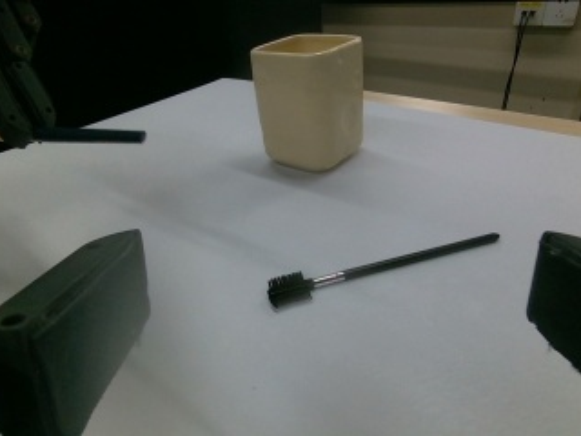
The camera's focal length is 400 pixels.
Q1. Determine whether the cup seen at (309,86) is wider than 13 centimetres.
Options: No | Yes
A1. No

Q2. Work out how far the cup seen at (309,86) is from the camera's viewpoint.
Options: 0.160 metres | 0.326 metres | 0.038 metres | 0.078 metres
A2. 0.326 metres

